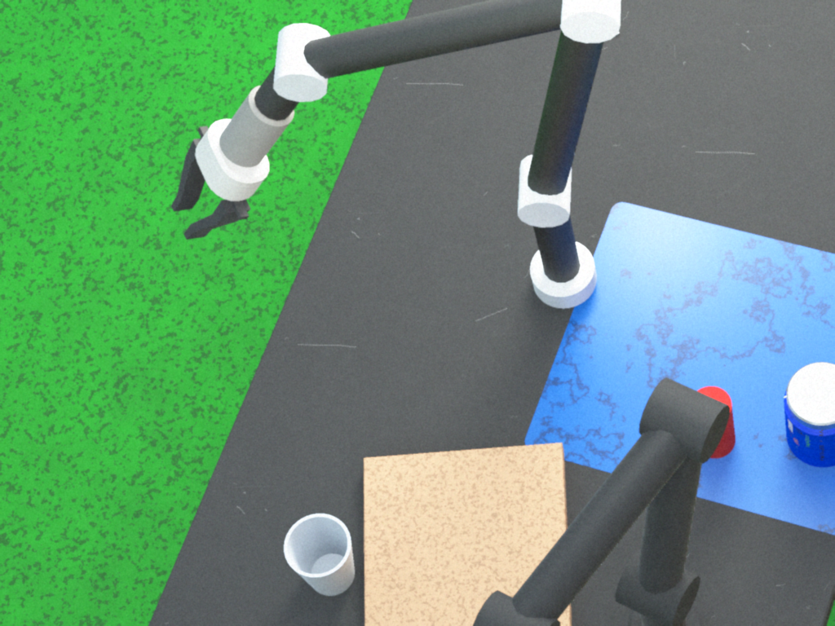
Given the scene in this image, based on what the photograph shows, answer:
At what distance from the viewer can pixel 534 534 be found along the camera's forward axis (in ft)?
8.710

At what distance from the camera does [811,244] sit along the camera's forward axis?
2.777 metres

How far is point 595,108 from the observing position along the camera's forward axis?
2893 millimetres

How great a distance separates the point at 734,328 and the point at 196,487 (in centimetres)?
118.2

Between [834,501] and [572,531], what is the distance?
0.439m

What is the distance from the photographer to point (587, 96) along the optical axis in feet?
8.001

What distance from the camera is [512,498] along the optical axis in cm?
267.6

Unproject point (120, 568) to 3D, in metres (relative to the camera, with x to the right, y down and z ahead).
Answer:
(-0.416, 0.358, 3.671)

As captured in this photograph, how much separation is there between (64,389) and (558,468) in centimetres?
130.9

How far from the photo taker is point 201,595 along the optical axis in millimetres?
2703

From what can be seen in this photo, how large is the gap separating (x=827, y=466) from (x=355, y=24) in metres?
1.580

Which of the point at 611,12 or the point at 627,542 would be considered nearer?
the point at 611,12

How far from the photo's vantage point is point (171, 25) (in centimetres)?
407.4

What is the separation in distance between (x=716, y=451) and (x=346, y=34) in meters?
0.583

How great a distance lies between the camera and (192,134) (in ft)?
13.053

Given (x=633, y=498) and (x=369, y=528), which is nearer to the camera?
(x=633, y=498)

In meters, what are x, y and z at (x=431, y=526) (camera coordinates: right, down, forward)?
(0.015, 0.218, 2.676)

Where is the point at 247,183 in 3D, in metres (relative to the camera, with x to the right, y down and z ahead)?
(-0.170, -0.129, 2.619)

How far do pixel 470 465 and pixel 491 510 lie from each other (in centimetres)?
5.6

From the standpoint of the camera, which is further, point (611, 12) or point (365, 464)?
point (365, 464)

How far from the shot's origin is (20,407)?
3811 mm
